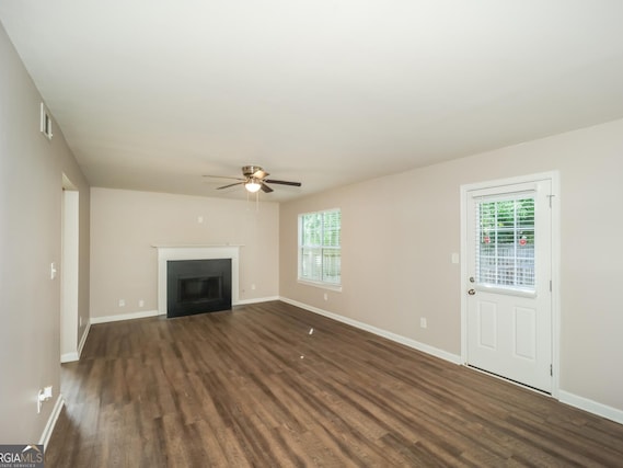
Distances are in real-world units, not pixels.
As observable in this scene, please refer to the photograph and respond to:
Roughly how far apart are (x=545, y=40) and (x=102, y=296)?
6776 millimetres

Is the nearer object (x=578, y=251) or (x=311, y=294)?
(x=578, y=251)

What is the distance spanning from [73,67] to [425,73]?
2044mm

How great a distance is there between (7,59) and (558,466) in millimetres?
3890

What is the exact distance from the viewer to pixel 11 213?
1.63 metres

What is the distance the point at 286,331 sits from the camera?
16.3 ft

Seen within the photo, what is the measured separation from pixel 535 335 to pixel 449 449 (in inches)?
62.4

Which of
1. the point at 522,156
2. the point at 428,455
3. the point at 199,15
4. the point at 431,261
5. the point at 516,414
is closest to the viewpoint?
the point at 199,15

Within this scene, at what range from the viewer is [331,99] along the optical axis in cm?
214

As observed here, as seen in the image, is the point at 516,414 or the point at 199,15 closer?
the point at 199,15

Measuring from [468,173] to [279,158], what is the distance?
222 centimetres

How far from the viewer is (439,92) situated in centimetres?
202

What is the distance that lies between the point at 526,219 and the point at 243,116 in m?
2.88

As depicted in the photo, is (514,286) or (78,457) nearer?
(78,457)

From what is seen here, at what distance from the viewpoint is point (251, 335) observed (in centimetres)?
476

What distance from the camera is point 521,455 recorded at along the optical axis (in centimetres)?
205

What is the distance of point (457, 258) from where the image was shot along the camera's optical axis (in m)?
3.63

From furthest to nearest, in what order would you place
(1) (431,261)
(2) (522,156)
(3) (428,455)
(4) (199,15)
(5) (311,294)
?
(5) (311,294) → (1) (431,261) → (2) (522,156) → (3) (428,455) → (4) (199,15)

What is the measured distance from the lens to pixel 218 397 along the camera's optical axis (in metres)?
2.93

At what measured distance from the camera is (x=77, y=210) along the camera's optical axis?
404 cm

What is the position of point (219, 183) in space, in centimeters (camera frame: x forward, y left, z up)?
(519, 152, 84)

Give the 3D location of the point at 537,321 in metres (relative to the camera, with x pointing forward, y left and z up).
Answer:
(2.94, -2.23, -0.86)

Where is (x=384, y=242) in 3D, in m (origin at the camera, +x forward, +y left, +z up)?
(4.67, -1.13, -0.13)
